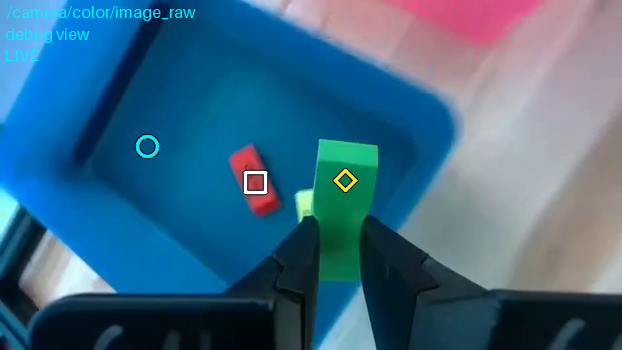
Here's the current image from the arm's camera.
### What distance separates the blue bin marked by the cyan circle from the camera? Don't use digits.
Twenty-six centimetres.

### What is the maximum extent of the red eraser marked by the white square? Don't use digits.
Five centimetres.

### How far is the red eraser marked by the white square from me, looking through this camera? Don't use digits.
Twenty-three centimetres.

